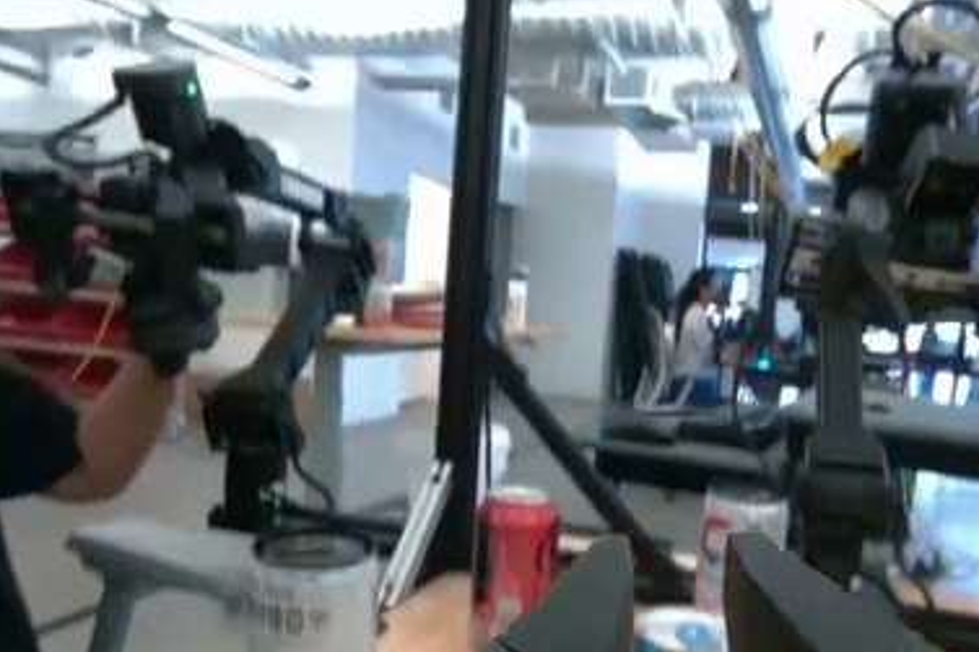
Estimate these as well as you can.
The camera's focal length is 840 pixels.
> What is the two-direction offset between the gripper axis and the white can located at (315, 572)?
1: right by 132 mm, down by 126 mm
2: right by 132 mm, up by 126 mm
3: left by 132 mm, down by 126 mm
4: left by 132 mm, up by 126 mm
3
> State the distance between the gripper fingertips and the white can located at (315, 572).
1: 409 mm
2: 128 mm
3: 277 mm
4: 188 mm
3
